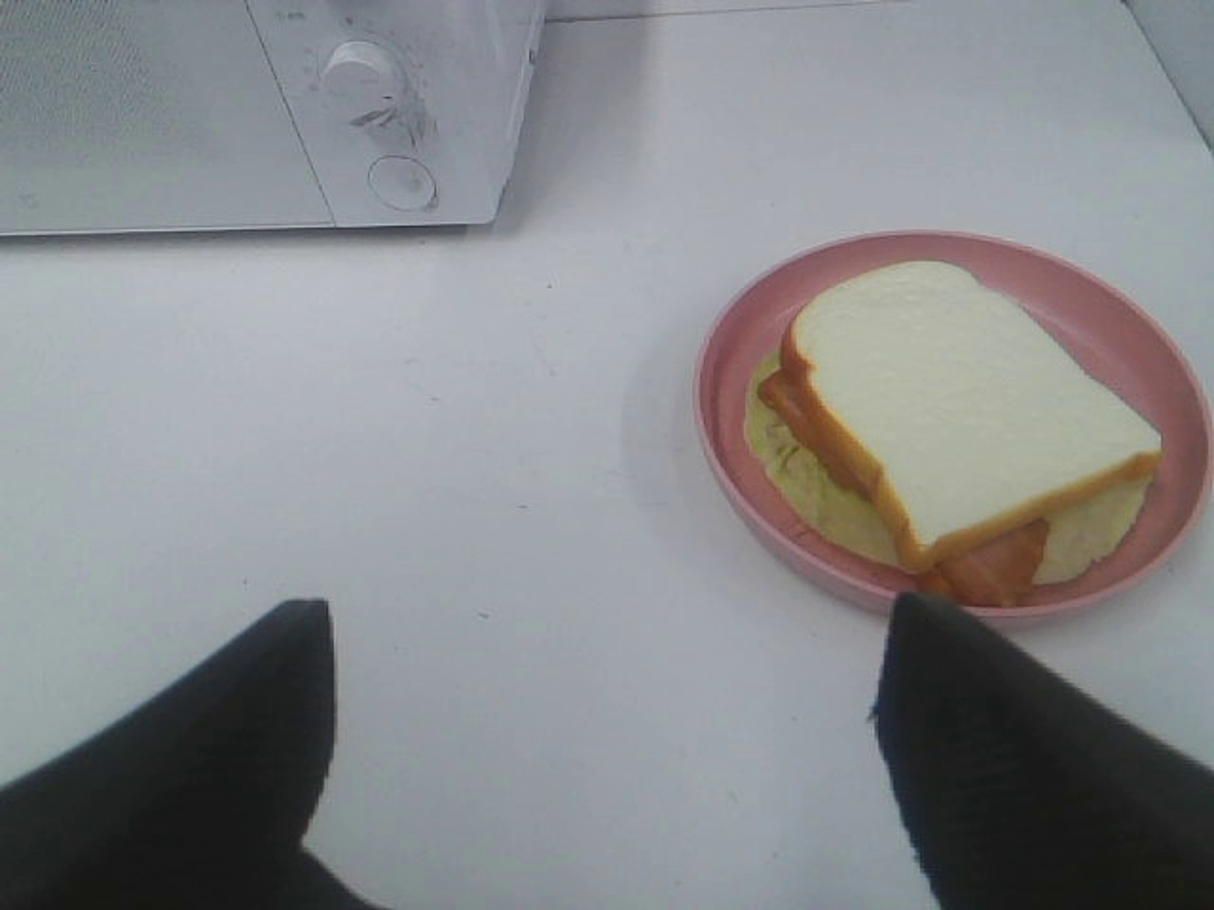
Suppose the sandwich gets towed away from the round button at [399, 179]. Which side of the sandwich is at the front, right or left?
right
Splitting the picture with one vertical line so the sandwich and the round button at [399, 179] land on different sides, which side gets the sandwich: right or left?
right
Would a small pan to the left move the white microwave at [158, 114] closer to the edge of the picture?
no
